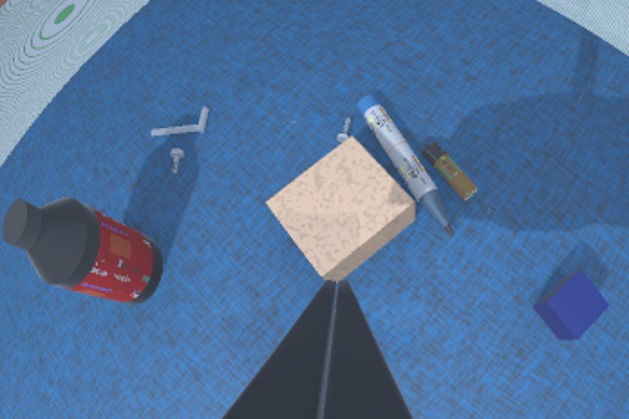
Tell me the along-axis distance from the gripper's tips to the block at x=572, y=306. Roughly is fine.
That'd be 4 cm.
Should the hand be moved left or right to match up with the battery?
Pretty sure it's right.
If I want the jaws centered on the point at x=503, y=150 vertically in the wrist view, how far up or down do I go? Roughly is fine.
Target offset 2 cm up.
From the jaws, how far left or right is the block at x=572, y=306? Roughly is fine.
My estimate is 15 cm right.
